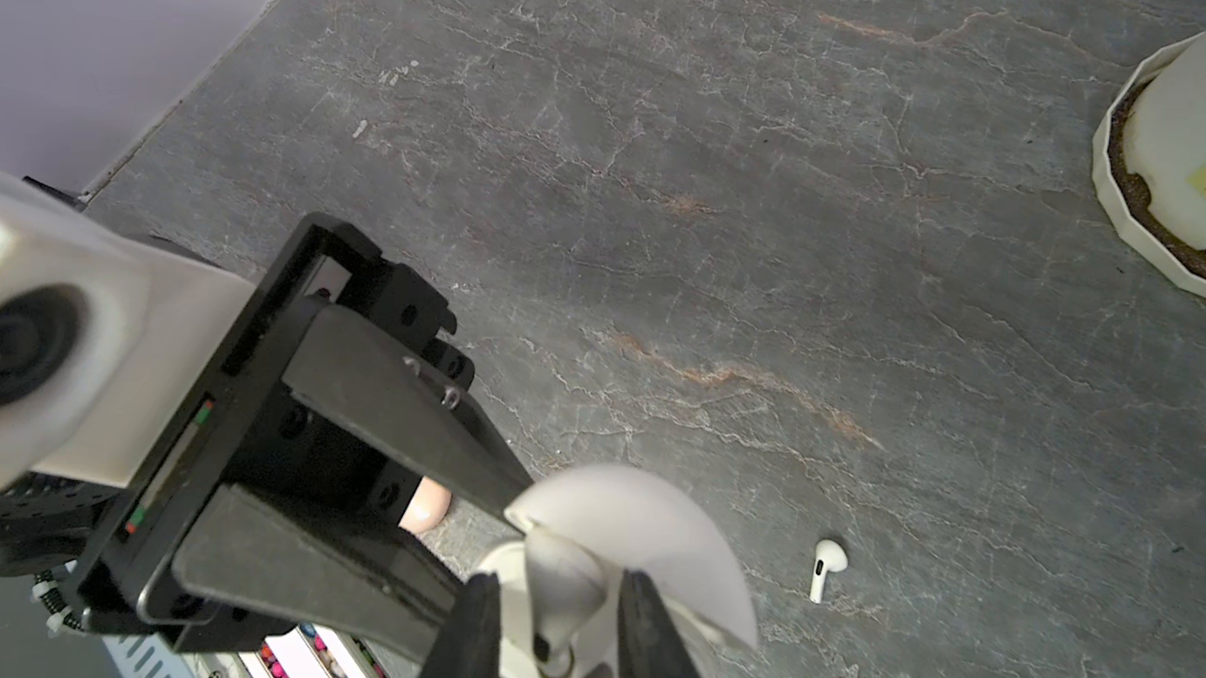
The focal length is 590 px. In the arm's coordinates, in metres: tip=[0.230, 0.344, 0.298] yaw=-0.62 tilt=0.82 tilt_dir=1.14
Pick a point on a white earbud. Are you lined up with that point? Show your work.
White earbud: at (561, 568)
Where the gripper would land, going straight down: (558, 607)
Offset right in the image: about 0.000 m
Offset up in the image: about 0.006 m
Image right, in the arm's axes = (cos(yaw), sin(yaw)) = (cos(-0.62), sin(-0.62)) = (0.814, -0.581)
Image up, in the arm's axes = (-sin(yaw), cos(yaw)) = (0.581, 0.814)
Move = offset right * image right + offset up * image up = 0.000 * (0.814, -0.581) + 0.006 * (0.581, 0.814) = (0.003, 0.005) m
New position = tip + move = (0.230, 0.344) + (0.003, 0.005) = (0.233, 0.349) m
Distance to move = sqrt(0.003^2 + 0.005^2) = 0.006 m
Lined up (within 0.02 m)? 0.006 < 0.02, so yes
